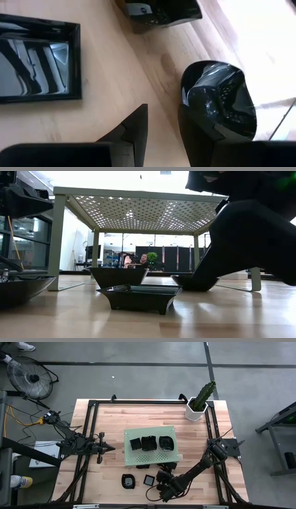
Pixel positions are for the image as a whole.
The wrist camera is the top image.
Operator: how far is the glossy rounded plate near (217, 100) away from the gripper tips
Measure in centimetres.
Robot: around 8.0 cm
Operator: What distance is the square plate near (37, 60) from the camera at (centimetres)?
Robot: around 10.6 cm
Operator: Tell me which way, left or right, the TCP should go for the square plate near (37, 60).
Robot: left
